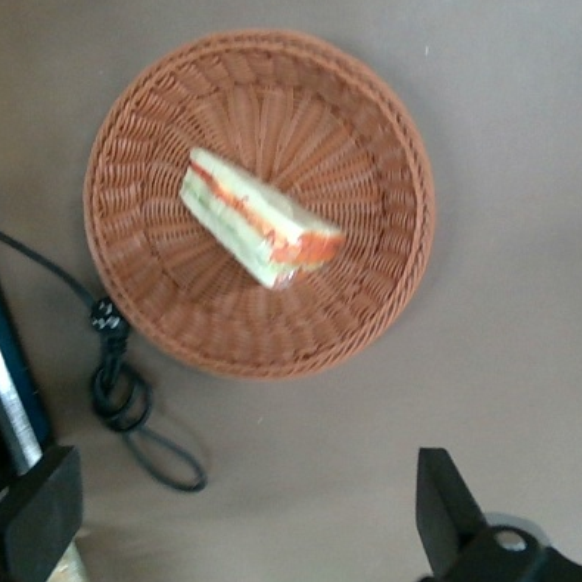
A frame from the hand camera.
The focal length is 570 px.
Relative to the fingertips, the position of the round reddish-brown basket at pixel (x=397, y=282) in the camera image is higher.
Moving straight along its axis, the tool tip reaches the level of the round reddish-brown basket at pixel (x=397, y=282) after 0.331 metres.
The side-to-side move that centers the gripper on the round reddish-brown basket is 0.100 metres to the right.
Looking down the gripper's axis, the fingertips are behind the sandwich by 0.278 metres.
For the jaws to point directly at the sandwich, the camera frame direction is up.
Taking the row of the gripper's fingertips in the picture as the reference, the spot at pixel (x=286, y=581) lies below it.
